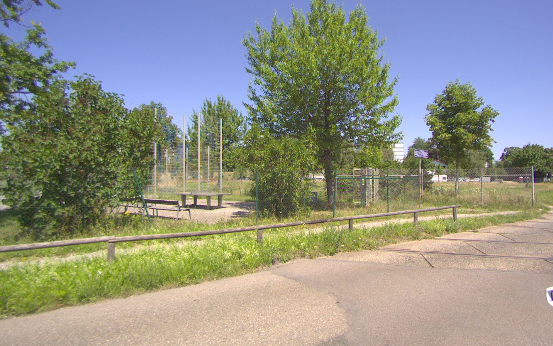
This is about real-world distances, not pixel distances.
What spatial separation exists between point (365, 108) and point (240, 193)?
37.9 ft

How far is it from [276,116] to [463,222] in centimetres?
787

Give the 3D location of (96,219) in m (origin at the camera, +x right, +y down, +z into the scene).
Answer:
(-4.67, 1.17, 7.54)

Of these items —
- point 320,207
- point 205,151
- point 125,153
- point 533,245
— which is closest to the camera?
point 533,245

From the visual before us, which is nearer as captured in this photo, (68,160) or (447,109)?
(68,160)

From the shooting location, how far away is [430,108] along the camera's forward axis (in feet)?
57.8

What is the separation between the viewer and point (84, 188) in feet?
22.7

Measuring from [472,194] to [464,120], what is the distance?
405 cm

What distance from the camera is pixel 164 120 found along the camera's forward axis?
2832 centimetres

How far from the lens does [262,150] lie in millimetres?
10501

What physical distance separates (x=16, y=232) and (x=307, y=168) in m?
8.54

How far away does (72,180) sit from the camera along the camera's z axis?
647 centimetres

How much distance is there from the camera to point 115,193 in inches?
318

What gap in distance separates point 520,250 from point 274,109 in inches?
369

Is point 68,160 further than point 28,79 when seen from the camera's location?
No

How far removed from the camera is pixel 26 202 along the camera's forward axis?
21.2 feet

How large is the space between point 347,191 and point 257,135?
9.92 metres

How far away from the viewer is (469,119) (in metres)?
16.2

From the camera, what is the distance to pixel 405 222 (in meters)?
7.92

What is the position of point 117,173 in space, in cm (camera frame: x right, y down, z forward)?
(-419, 0, 768)

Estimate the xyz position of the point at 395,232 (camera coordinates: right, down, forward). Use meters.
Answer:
(3.04, 1.46, 7.32)

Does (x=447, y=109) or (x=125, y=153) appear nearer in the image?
(x=125, y=153)

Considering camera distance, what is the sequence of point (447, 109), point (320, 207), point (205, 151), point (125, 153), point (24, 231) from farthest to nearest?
1. point (205, 151)
2. point (447, 109)
3. point (320, 207)
4. point (125, 153)
5. point (24, 231)
